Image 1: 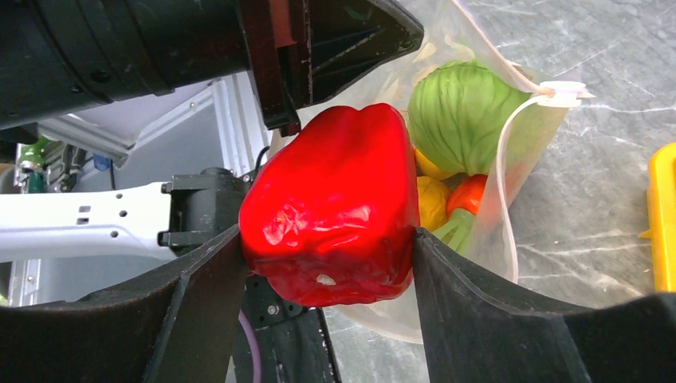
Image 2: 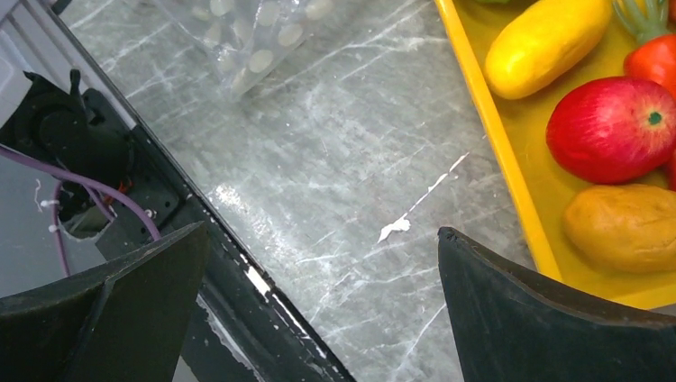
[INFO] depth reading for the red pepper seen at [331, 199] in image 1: 4.8 in.
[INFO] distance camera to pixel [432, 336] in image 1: 4.2 in.
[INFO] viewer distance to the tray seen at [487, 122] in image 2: 11.5 in.
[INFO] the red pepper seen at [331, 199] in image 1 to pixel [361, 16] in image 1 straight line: 3.7 in.
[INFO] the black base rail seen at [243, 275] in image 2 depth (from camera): 15.5 in.
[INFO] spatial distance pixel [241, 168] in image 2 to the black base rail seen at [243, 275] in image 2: 4.3 in.
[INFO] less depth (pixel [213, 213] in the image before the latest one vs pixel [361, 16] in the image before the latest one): Pixel [361, 16] in the image before the latest one.
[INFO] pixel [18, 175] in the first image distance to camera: 28.3 in.
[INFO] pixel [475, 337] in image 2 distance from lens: 4.3 in.
